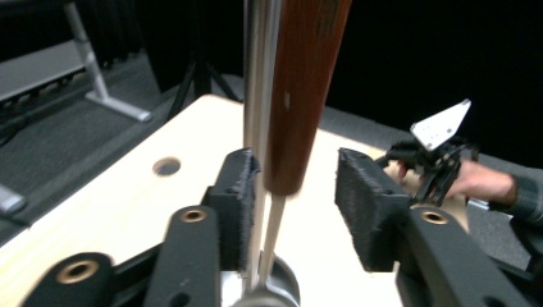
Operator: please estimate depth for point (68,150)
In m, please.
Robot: 1.409 m
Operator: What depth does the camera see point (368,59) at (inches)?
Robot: 51.1 in
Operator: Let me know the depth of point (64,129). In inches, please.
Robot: 59.8 in
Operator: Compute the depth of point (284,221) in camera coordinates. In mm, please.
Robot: 441 mm
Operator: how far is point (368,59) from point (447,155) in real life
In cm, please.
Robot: 102.9 cm
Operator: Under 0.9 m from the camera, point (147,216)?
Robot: yes
